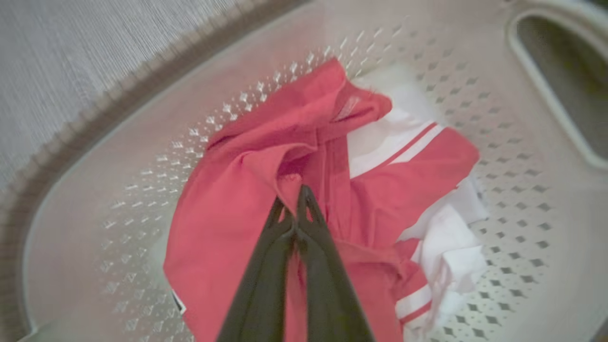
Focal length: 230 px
- pixel (312, 100) depth estimate (cm): 15
- pixel (340, 213) depth estimate (cm): 19
- pixel (142, 50) depth estimate (cm): 27
- pixel (318, 83) depth estimate (cm): 15
